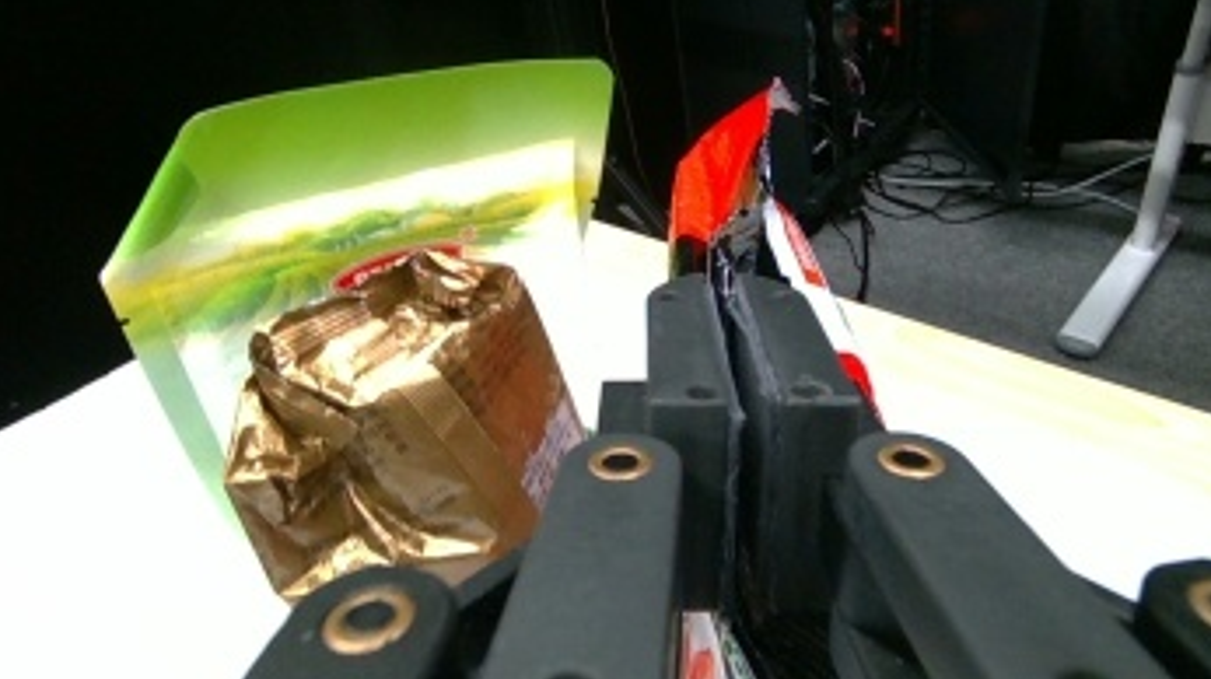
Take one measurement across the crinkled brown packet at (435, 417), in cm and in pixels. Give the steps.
Actual size: about 7.7 cm
Opposite edges: (236, 510), (554, 363)
Size in the image = sqrt((554 - 236)^2 + (510 - 363)^2) = 350 px
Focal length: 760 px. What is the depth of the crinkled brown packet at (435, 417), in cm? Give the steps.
Distance = focal length * actual size / size in the image = 760 * 7.7 / 350 = 16.7 cm
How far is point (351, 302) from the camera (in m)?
0.169
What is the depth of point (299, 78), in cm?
119.7
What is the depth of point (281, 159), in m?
0.214
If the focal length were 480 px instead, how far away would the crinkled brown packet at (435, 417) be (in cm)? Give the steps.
Distance = focal length * actual size / size in the image = 480 * 7.7 / 350 = 10.6 cm
